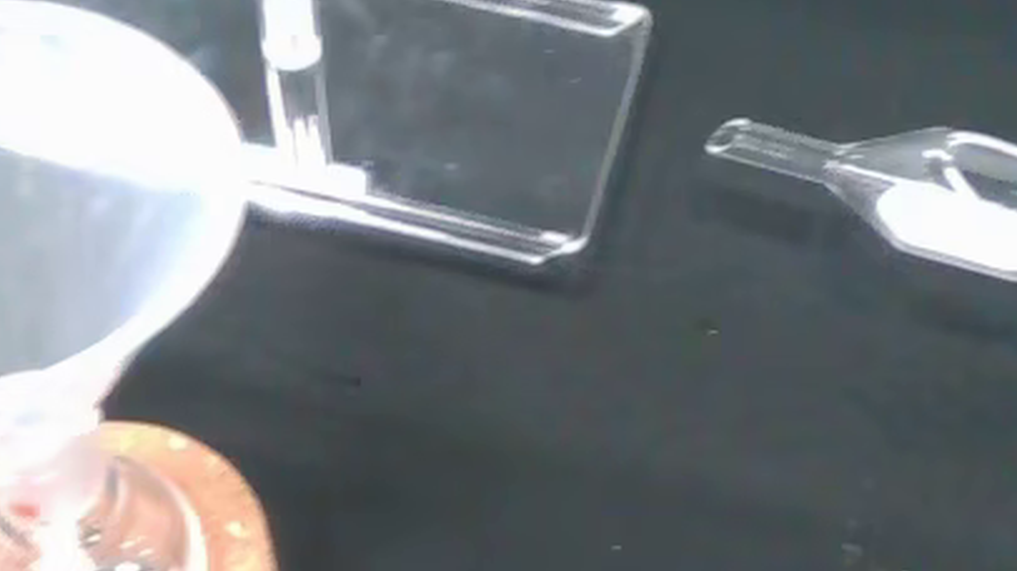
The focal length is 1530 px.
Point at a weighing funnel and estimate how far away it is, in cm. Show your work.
Location: (948, 199)
Edges: (885, 238), (915, 132)
Size in pixels = √((915 − 885)² + (238 − 132)²) = 110 px
Actual size ≈ 3.0 cm
Depth = focal length × actual size ÷ size in pixels = 1530 × 3.0 ÷ 110 = 41.7 cm
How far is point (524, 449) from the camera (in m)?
0.399
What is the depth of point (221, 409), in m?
0.401
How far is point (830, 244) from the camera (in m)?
0.437
